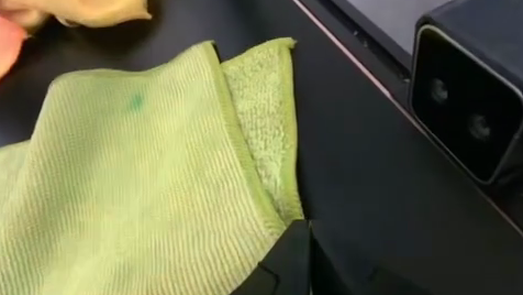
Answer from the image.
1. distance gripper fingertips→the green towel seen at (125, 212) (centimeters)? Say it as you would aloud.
Ten centimetres
